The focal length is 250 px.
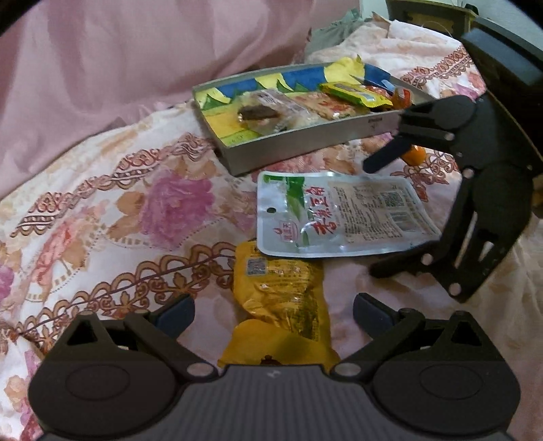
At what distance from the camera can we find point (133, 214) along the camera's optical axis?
8.23 inches

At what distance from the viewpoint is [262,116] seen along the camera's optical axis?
27.7 cm

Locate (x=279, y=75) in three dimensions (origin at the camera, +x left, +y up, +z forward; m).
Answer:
(-0.008, 0.310, 0.419)

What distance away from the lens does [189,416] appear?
4.2 cm

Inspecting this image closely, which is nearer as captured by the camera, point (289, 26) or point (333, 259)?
point (333, 259)

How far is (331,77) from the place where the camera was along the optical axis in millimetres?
432

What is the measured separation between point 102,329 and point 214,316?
3.60 inches

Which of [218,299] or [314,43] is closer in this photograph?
[218,299]

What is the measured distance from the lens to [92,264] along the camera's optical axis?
180 millimetres

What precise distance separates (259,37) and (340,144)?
0.448 metres

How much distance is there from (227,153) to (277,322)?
0.555 ft

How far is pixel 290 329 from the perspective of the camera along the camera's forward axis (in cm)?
12.9

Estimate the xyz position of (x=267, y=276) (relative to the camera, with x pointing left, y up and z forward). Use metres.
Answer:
(0.005, -0.026, 0.159)

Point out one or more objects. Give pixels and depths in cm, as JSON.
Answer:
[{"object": "shallow rectangular metal tin lid", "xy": [288, 142], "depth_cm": 25.2}, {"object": "yellow-green wrapper", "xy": [356, 92], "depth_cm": 29.8}, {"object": "soft floral bedspread", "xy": [143, 210], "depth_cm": 21.0}, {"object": "pale red-printed packet", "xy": [326, 105], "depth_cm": 30.0}, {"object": "crinkled yellow foil snack packet", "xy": [280, 299], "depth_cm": 14.6}]

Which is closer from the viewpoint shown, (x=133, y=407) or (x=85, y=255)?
(x=133, y=407)

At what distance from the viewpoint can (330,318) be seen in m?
0.145

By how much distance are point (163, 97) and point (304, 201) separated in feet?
1.580

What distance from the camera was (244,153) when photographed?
240mm
